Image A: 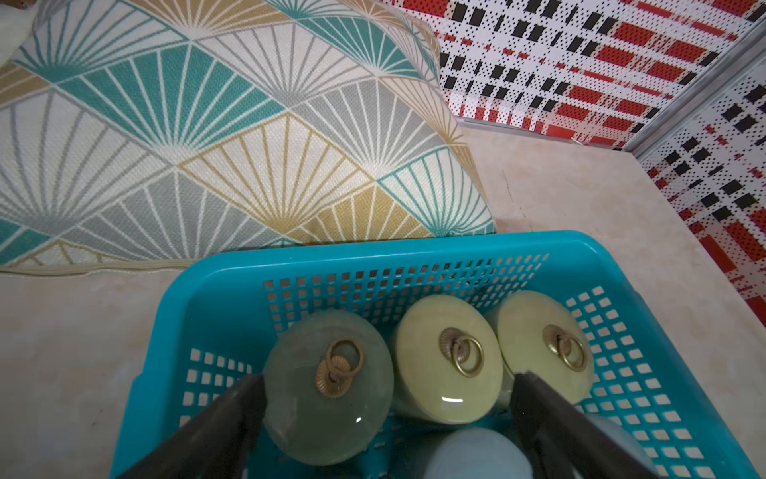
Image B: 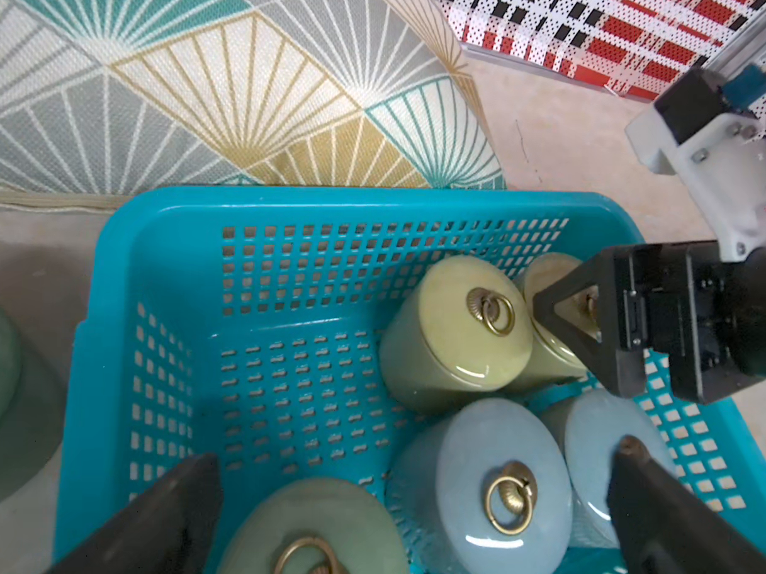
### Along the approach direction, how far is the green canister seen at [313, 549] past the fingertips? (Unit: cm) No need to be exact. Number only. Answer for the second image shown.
3

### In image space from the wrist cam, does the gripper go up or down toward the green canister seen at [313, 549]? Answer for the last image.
down

